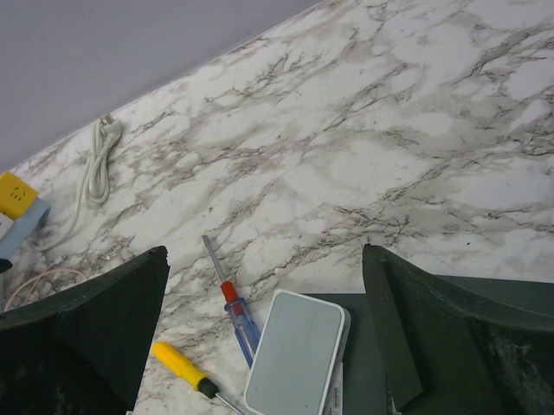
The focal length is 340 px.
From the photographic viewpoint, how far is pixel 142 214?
1.654ft

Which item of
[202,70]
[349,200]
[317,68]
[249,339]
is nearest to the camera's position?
[249,339]

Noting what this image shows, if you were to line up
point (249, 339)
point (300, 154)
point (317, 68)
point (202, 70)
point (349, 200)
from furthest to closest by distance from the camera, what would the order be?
point (202, 70), point (317, 68), point (300, 154), point (349, 200), point (249, 339)

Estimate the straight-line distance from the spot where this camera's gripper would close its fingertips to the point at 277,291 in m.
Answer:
0.17

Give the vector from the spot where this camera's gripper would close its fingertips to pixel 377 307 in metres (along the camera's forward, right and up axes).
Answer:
(-0.022, 0.043, -0.017)

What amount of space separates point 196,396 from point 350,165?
0.989 ft

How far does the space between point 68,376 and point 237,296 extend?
0.30m

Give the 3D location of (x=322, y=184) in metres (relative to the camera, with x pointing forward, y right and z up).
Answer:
(0.392, 0.049, 0.029)

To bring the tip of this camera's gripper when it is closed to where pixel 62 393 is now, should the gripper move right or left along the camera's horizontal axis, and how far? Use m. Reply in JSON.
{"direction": "left", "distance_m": 0.044}

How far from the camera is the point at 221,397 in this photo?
340 millimetres

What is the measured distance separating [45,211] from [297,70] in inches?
19.34

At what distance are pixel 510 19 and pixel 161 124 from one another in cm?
50.2

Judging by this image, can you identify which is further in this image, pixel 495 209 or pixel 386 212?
pixel 386 212

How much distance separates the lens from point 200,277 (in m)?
0.41

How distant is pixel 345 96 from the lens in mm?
427

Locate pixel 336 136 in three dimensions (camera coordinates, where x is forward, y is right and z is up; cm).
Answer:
(41.1, 6.8, 8.9)

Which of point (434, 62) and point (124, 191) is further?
point (124, 191)

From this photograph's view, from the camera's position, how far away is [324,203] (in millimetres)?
382

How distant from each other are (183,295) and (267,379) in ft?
0.56

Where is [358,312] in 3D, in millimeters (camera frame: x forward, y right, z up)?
(296, 69, -90)

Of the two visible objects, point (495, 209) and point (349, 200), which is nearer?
point (495, 209)

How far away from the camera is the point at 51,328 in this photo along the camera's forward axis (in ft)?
0.24

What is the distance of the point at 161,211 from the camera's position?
0.49m

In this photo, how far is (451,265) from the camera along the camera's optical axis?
0.993 feet

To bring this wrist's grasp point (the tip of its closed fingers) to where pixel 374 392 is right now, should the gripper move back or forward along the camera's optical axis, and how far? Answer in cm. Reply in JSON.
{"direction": "forward", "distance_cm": 12.0}

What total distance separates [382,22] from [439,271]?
1.119 ft

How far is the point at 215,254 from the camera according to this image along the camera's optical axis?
1.369ft
